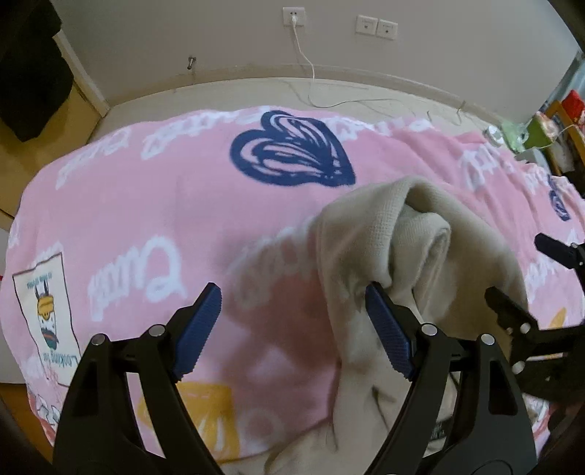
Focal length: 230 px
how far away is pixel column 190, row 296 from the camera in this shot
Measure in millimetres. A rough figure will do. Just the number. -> 184
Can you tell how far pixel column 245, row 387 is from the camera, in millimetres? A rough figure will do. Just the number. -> 149
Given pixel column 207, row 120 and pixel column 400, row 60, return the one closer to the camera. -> pixel column 207, row 120
